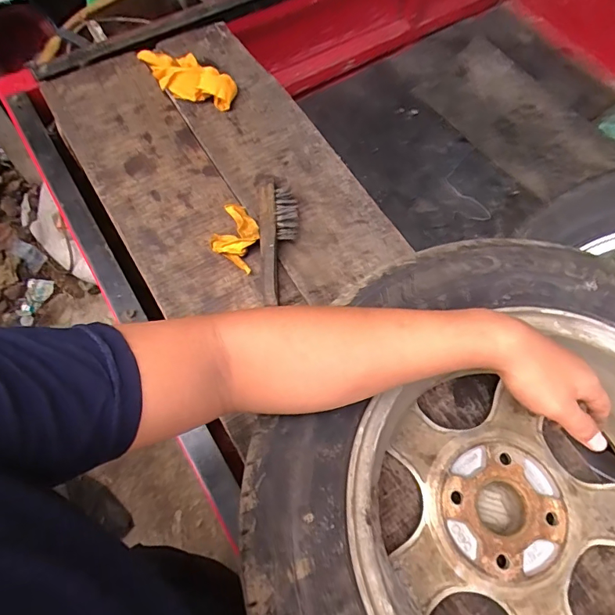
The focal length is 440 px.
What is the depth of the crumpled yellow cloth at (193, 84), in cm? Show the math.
Opposite edges: (137, 52), (231, 106)
Actual size ≈ 17.5 cm
Apparent size = sqrt((231 - 137)^2 + (106 - 52)^2) = 108 px
Distance = focal length * actual size / apparent size = 440 * 17.5 / 108 = 71.3 cm
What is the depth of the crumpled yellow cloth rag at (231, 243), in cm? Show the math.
Opposite edges: (243, 207), (222, 255)
Actual size ≈ 7.3 cm
Apparent size = sqrt((243 - 222)^2 + (255 - 207)^2) = 52 px
Distance = focal length * actual size / apparent size = 440 * 7.3 / 52 = 61.8 cm
